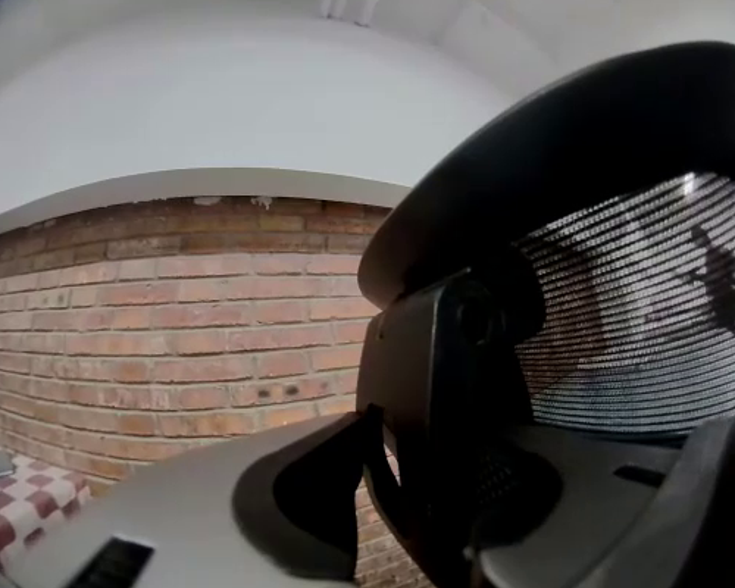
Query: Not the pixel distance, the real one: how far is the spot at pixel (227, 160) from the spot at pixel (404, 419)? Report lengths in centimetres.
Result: Just about 55.3 centimeters.
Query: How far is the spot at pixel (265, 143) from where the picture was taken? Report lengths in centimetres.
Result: The depth is 43.2 centimeters.
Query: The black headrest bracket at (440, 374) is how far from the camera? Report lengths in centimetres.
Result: 7.4 centimeters.
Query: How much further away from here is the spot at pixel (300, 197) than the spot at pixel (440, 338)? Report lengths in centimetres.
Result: Around 44.4 centimeters deeper.
